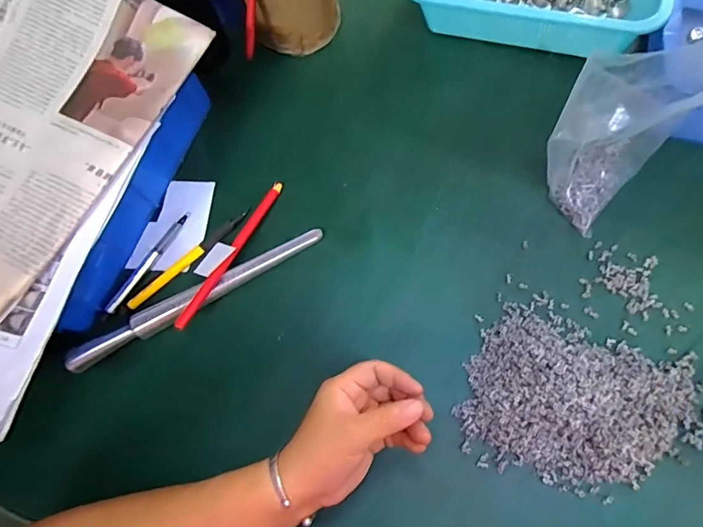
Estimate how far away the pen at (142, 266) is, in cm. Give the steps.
Edges: (188, 214), (105, 313)
Actual span across the line of sight ≈ 12.8 cm
Apparent span = sqrt((188 - 105)^2 + (313 - 214)^2) = 129 px
Focal length ≈ 460 px
Depth = focal length * actual span / apparent span = 460 * 12.8 / 129 = 45.6 cm
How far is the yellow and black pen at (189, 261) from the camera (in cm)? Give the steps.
Edges: (127, 308), (247, 211)
Actual span across the line of sight ≈ 15.3 cm
Apparent span = sqrt((247 - 127)^2 + (308 - 211)^2) = 154 px
Depth = focal length * actual span / apparent span = 460 * 15.3 / 154 = 45.7 cm
